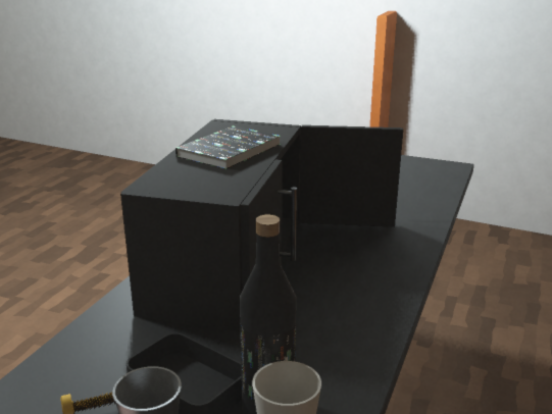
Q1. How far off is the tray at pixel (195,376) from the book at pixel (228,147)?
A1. about 444 mm

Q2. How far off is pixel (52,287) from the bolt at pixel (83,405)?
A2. about 1779 mm

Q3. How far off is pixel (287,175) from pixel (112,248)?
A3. about 1627 mm

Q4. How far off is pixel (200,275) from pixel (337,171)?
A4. about 496 mm

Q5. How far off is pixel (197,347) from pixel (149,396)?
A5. about 149 mm

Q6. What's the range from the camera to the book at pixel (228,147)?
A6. about 1221 mm

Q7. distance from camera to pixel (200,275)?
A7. about 1078 mm

